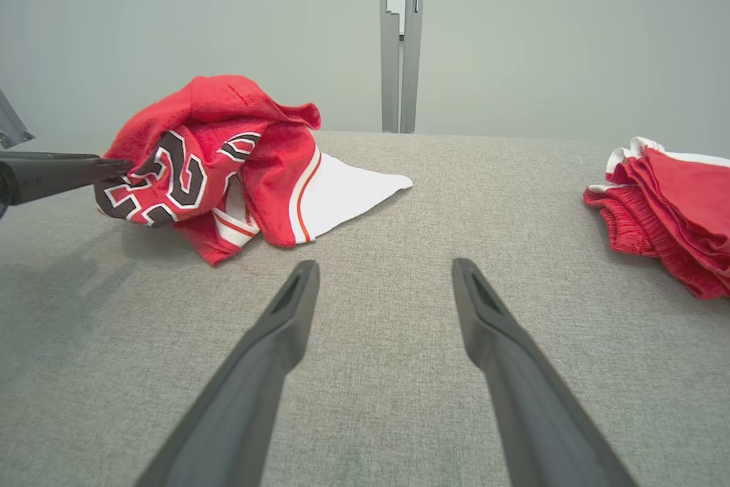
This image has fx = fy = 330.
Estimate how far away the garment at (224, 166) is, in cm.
25.4
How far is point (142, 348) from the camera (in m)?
0.22
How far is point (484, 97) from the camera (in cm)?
69.2
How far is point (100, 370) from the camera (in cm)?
20.9
